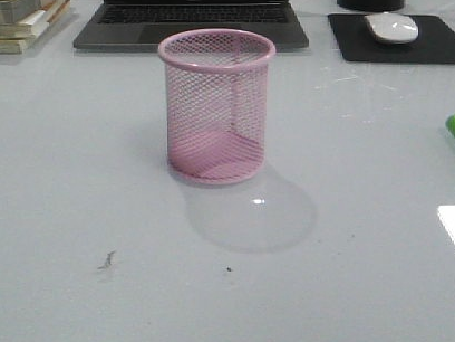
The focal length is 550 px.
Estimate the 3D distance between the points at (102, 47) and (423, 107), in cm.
38.9
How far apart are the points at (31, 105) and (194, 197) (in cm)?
23.5
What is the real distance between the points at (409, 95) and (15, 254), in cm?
41.8
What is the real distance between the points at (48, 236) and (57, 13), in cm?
51.3
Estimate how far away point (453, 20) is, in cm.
83.3
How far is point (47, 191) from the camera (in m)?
0.420
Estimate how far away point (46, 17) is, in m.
0.761
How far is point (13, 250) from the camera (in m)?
0.358
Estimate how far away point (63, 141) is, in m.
0.491
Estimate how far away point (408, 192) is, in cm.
41.5
